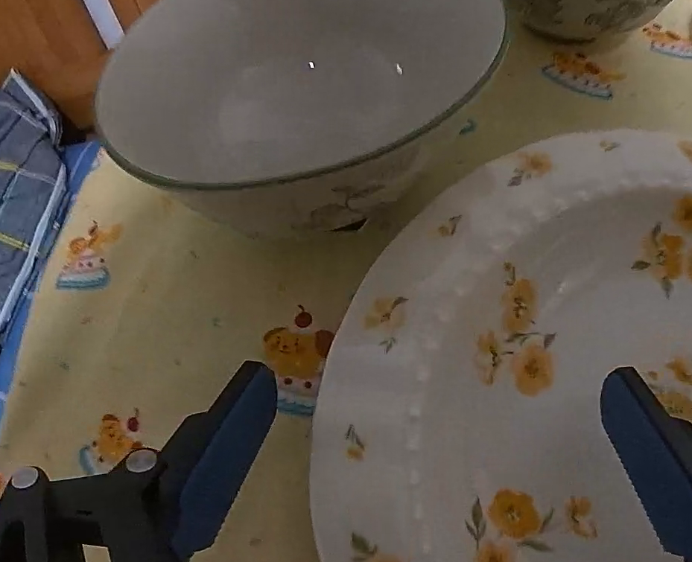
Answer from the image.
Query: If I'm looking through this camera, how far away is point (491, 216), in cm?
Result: Approximately 12.4cm.
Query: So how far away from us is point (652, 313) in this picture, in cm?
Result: Point (652, 313) sits about 12.5cm away.
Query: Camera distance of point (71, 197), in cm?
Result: 61.3cm, roughly.
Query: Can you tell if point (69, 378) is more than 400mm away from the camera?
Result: no
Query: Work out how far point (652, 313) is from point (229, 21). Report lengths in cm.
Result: Just about 18.5cm.
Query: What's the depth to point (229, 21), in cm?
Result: I'd say 15.0cm.
